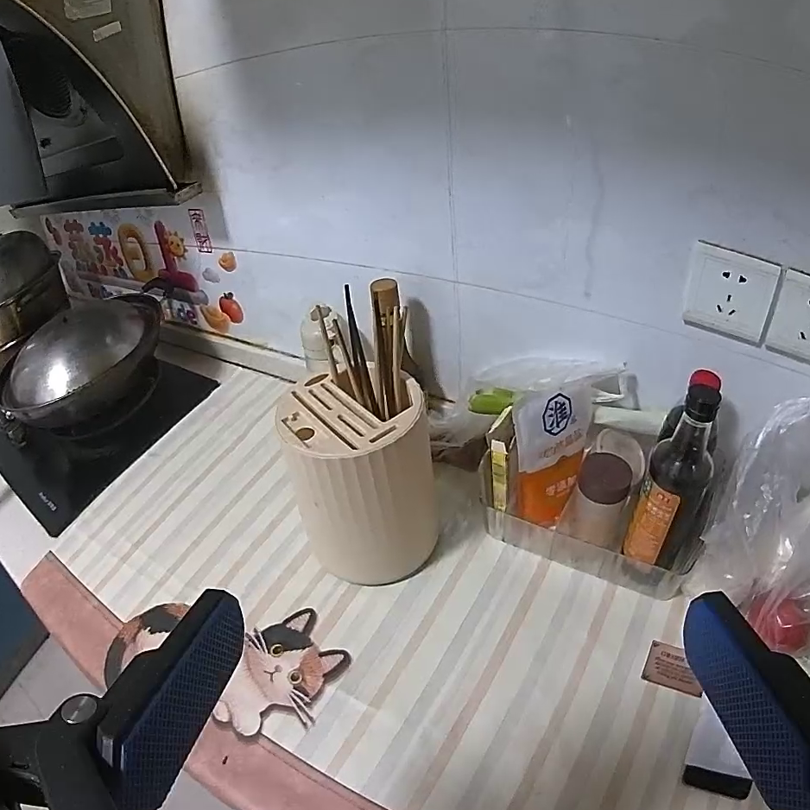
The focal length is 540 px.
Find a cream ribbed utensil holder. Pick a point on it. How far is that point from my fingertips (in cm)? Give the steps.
Where the fingertips would meet: pixel (467, 592), depth ≈ 12.9 cm
Cream ribbed utensil holder: pixel (363, 473), depth ≈ 47.1 cm
Forward = object depth − fingertip depth = 47.1 − 12.9 = 34.2 cm
Right of the fingertips ≈ -9.0 cm
Down from the fingertips ≈ -1.1 cm
Straight-line distance = √(forward² + right² + down²) = √(34.2² + (-9.0)² + (-1.1)²) = 35.4 cm
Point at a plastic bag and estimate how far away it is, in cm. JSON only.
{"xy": [800, 540], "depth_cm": 46.1}
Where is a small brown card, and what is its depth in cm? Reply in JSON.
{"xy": [665, 664], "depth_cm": 50.5}
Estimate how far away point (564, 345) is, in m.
0.606
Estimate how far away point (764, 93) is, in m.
0.330
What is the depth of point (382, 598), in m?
0.579
